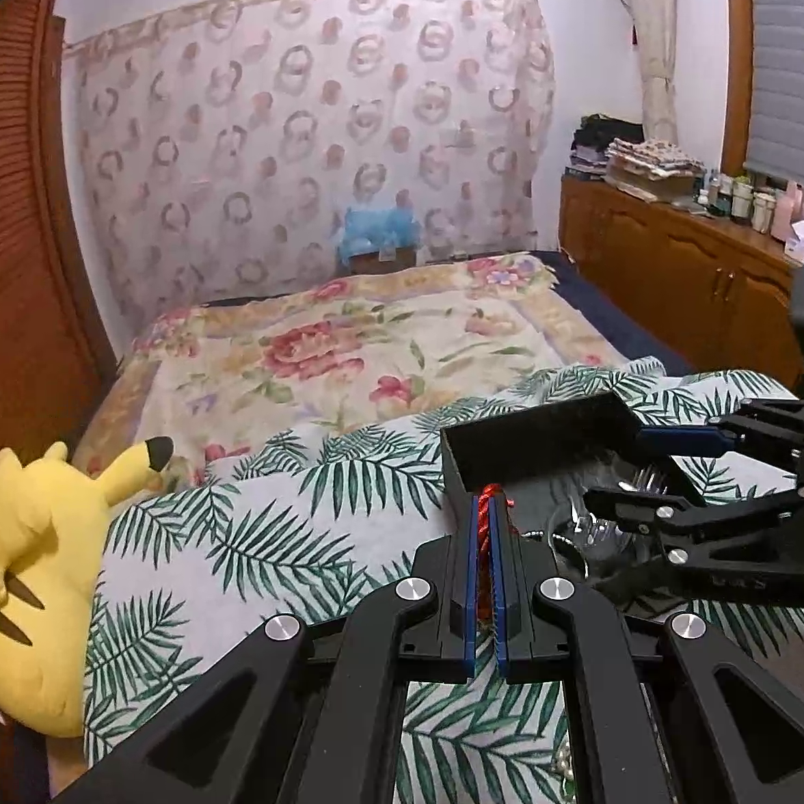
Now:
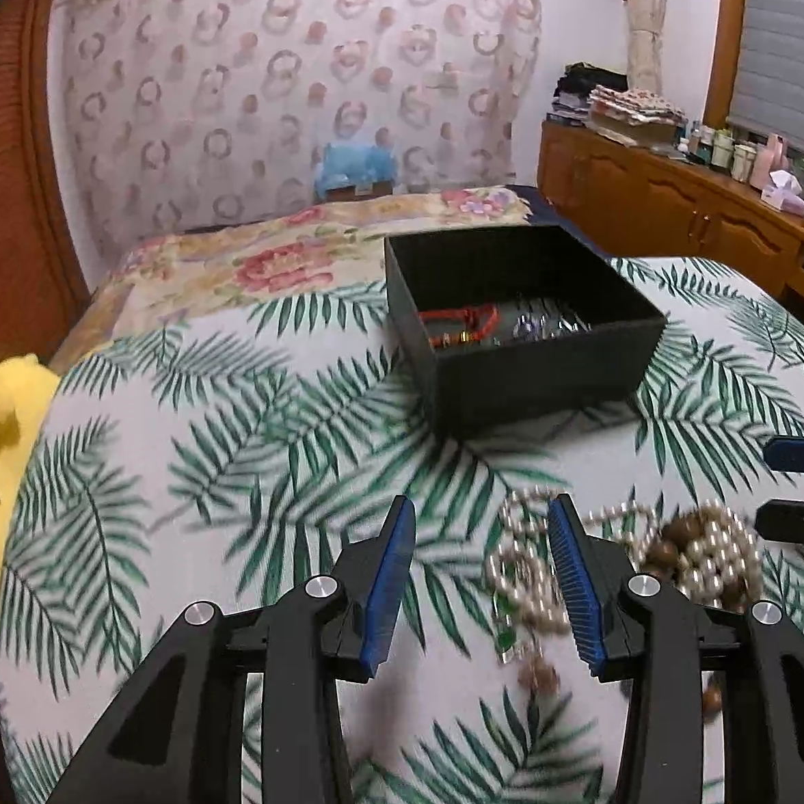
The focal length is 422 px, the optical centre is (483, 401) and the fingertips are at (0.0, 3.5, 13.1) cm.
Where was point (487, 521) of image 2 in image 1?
[555, 718]
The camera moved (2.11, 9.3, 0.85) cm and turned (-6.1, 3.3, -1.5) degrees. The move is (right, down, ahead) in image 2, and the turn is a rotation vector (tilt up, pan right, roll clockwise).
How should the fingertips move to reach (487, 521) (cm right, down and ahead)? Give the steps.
In image 1: (555, 718)
Lens distortion: too large to triangulate
Depth ~ 18.1 cm
Right of the camera ~ 0.2 cm
Down from the camera ~ 5.3 cm
Offset = (right, down, depth) - fingertips = (0.2, 5.3, 18.1) - (0.0, 3.5, 13.1) = (0.2, 1.8, 5.0) cm
Would the fingertips close on that exact spot? no
